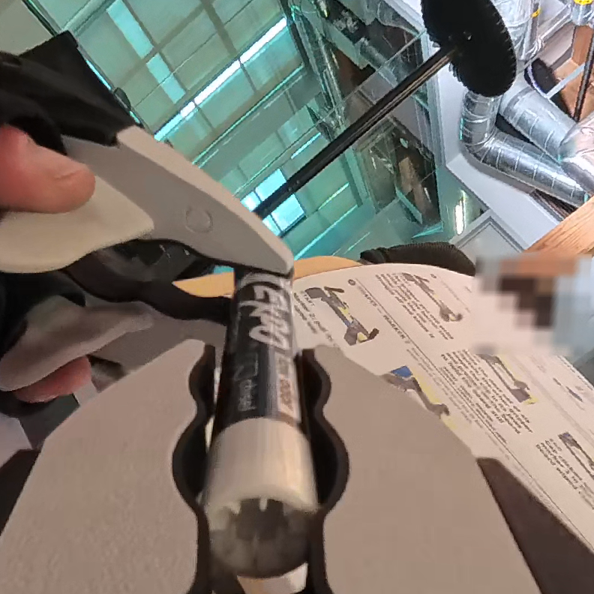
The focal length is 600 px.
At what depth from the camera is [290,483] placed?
0.269 ft

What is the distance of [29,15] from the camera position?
17.093 ft

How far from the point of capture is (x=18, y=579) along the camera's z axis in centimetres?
6.6

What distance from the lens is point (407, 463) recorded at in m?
0.091

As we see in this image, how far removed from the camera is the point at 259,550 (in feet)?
0.271

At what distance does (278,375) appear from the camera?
109 millimetres
